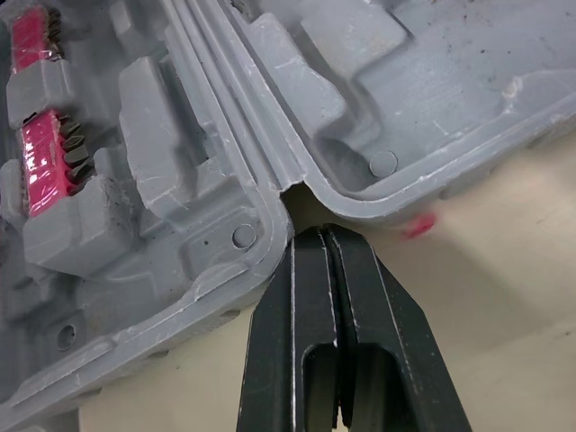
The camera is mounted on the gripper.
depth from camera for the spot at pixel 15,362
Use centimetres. Approximately 11.2 cm.
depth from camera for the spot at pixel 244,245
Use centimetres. Approximately 10.5 cm.
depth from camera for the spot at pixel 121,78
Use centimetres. Approximately 13.2 cm.
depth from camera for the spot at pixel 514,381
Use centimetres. Approximately 8.1 cm.
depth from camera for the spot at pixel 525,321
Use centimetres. Approximately 8.4 cm.
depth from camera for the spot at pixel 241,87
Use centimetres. Approximately 10.7 cm.
